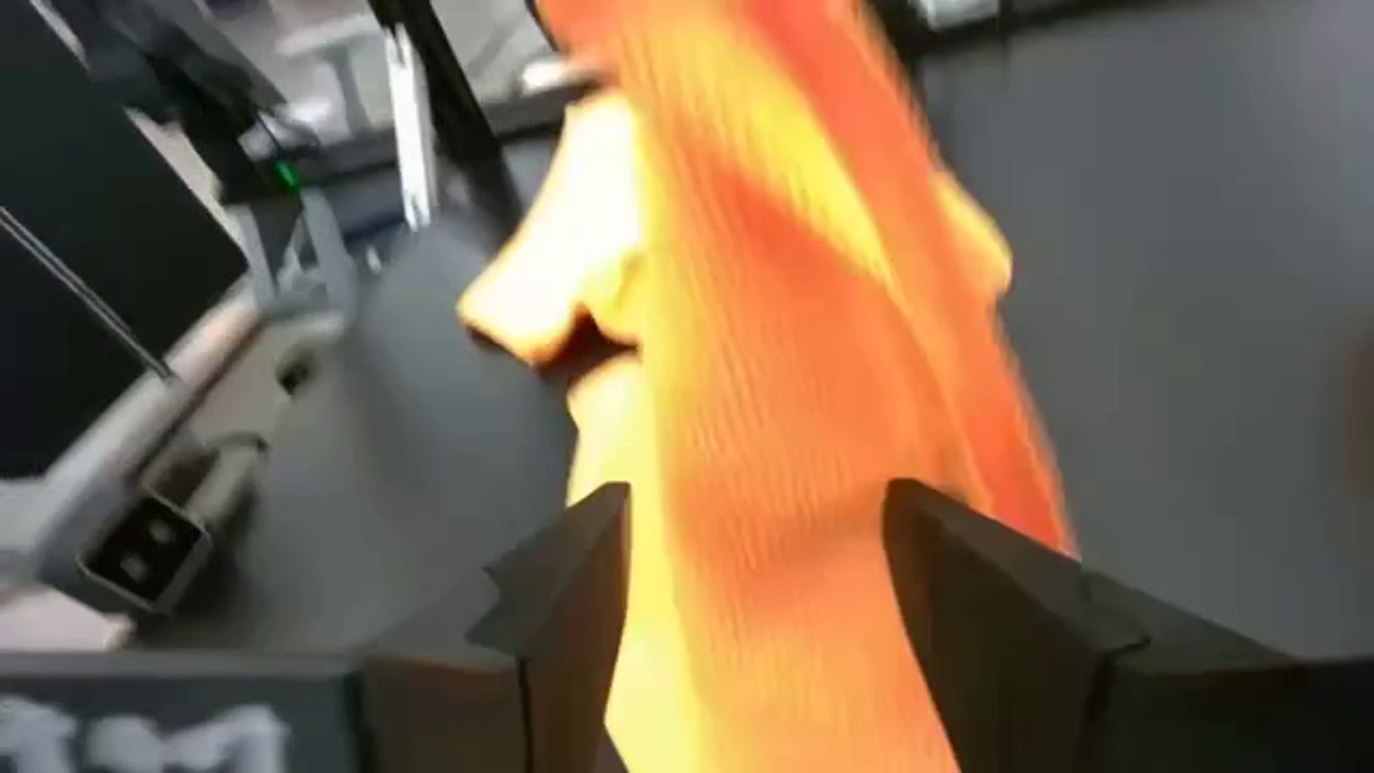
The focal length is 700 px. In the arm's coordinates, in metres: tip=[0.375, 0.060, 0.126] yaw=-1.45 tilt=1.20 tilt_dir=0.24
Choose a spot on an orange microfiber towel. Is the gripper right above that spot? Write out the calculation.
Orange microfiber towel: pixel (756, 228)
Spot straight below the gripper: (760, 522)
Offset right in the image ~ 0.010 m
Offset up in the image ~ 0.023 m
Image right, in the arm's axes = (cos(yaw), sin(yaw)) = (cos(-1.45), sin(-1.45)) = (0.121, -0.993)
Image up, in the arm's axes = (-sin(yaw), cos(yaw)) = (0.993, 0.121)
Move = offset right * image right + offset up * image up = 0.010 * (0.121, -0.993) + 0.023 * (0.993, 0.121) = (0.024, -0.007) m
New position = tip + move = (0.375, 0.060) + (0.024, -0.007) = (0.399, 0.053) m
Distance to move = sqrt(0.024**2 + (-0.007)**2) = 0.025 m
Lined up (within 0.02 m)? 0.025 >= 0.02, so no
